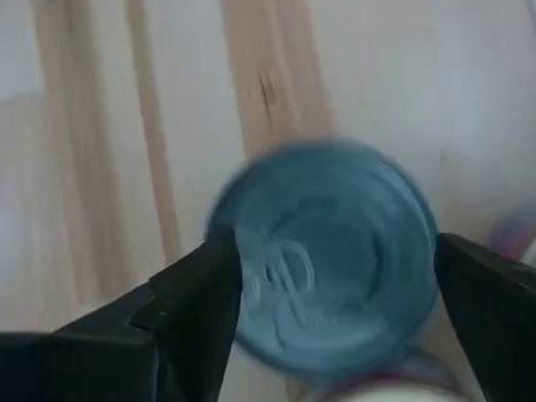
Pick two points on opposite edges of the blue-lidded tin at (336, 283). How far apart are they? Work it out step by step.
Actual size ≈ 8.3 cm
Edges: (297, 144), (362, 375)
Apparent size = √((362 − 297)² + (375 − 144)²) = 240 px
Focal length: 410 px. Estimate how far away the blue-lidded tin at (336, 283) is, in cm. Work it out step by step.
Distance = focal length × actual size ÷ apparent size = 410 × 8.3 ÷ 240 = 14.2 cm
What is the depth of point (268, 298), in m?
0.143
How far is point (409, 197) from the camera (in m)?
0.141
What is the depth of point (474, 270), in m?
0.085
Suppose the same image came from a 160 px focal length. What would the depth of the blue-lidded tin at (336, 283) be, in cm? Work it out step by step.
Distance = focal length × actual size ÷ apparent size = 160 × 8.3 ÷ 240 = 5.5 cm
